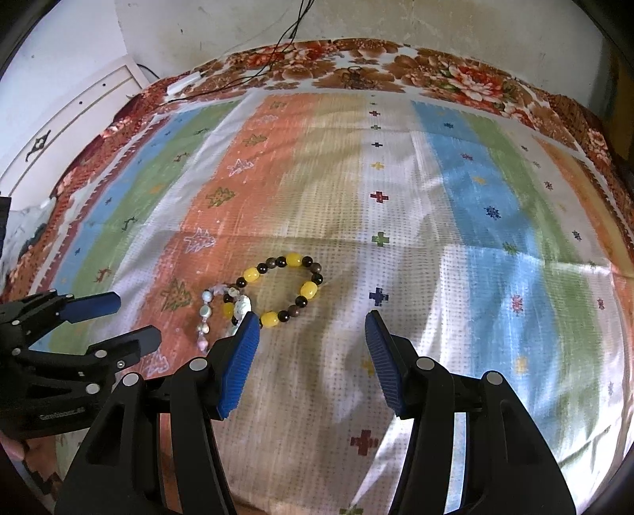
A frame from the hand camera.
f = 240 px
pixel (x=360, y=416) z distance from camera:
6 inches
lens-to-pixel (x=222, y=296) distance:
8 inches
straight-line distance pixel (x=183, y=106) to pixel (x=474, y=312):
31 inches
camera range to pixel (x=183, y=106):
21 inches
